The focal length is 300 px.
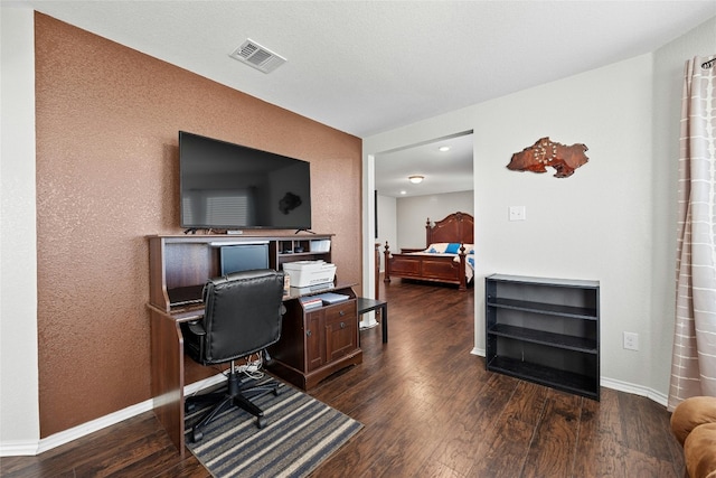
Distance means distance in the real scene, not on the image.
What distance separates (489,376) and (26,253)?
309cm

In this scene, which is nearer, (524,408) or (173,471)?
(173,471)

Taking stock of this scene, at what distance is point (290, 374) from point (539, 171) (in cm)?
256

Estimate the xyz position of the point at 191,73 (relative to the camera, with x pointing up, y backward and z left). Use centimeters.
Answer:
(121, -219, 122)

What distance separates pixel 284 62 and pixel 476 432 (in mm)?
2631

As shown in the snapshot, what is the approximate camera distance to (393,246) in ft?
30.7

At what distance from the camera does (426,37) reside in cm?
182

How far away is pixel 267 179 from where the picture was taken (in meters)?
2.47

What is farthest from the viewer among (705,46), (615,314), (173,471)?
(615,314)

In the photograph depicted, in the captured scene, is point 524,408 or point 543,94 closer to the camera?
point 524,408

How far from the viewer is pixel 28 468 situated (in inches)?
58.5

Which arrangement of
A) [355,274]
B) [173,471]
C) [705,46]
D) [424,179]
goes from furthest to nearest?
[424,179]
[355,274]
[705,46]
[173,471]

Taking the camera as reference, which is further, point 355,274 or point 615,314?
point 355,274

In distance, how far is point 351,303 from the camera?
8.38 ft

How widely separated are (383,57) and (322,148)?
51.8 inches

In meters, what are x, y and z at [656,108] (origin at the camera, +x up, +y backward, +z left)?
(0.87, -1.98, -1.98)

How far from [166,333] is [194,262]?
582 mm

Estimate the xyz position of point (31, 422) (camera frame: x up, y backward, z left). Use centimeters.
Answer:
(-97, -158, 173)

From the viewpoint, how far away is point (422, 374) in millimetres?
2451

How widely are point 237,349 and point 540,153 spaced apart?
8.71ft

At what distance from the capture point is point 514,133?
2568 mm

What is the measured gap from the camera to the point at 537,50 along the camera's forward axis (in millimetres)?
1973

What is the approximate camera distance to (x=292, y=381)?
2283 mm
